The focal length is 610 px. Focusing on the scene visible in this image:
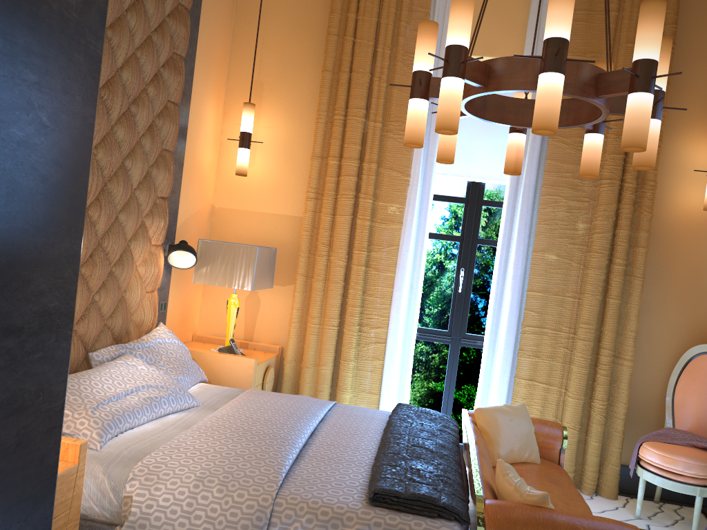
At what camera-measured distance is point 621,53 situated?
4138 millimetres

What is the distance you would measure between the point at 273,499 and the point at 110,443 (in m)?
0.81

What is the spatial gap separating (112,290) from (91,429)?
0.98 m

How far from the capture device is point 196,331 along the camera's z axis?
480cm

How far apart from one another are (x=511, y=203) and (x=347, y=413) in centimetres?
194

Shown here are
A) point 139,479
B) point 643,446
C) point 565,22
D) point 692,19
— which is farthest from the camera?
point 692,19

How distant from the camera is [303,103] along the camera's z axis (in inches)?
183

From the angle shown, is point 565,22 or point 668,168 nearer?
point 565,22

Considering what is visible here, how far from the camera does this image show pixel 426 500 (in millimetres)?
2251

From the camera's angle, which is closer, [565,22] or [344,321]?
[565,22]

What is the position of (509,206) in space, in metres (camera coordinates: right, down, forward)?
(1.11, -0.51, 4.36)

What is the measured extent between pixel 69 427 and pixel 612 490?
347 centimetres

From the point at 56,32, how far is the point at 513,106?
2376 mm

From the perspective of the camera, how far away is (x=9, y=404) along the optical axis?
2.82ft

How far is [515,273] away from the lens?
4301 millimetres

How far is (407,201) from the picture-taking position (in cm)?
442

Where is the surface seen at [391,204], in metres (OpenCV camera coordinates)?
(0.27, -0.53, 4.42)

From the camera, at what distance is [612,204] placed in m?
4.14

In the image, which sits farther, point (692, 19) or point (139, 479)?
point (692, 19)

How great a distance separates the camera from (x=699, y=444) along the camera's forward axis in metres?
3.80

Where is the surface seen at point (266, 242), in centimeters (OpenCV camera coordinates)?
(-67, -27, 472)

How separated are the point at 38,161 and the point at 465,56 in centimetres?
179

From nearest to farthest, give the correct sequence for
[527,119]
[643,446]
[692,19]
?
[527,119] → [643,446] → [692,19]
